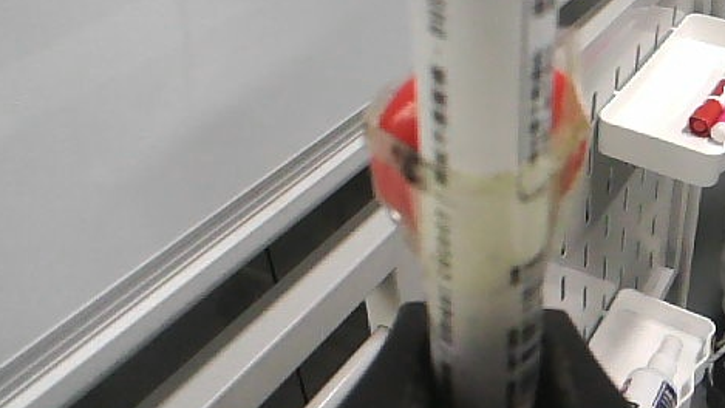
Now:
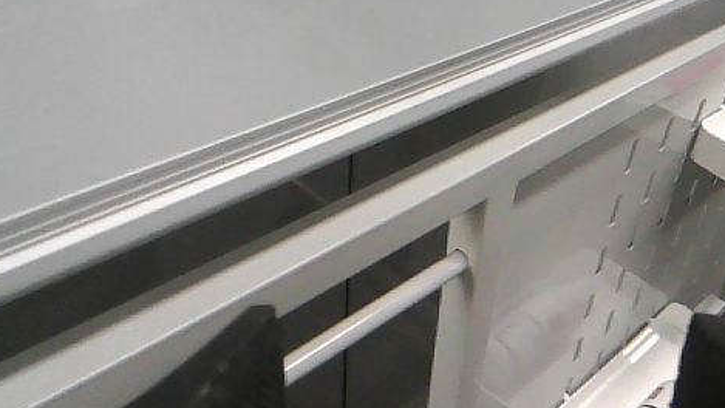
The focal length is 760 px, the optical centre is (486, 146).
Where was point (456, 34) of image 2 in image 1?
[306, 120]
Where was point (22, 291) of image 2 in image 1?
out of view
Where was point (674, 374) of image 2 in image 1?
[639, 361]
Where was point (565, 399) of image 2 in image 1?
out of view
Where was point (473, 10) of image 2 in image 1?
[318, 89]
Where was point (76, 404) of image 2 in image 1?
out of view
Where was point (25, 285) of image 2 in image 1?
out of view
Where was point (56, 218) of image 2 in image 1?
out of view
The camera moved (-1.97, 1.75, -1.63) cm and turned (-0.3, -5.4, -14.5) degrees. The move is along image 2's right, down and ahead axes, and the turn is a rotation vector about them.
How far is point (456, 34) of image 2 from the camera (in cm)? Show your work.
Match in image 1: (306, 120)
Lens distortion: small
Without the rotation = (306, 120) rotated by (0.3, 5.4, 14.5) degrees = (392, 82)
Parallax in x = 392 - 456 = -64 px
Pixels from centre = 392 - 486 = -94 px
Depth = (focal length * move right - pixels from centre * move ahead) / parallax = (760 * (-1.97) - (-94) * (-1.63)) / (-64) = (-1497.2 - 153.22) / (-64) = -1650.42 / (-64) = 25.8 cm
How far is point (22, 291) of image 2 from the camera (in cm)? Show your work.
Match in image 1: out of view, so can't triangulate
Depth by eye ≈ 17.8 cm
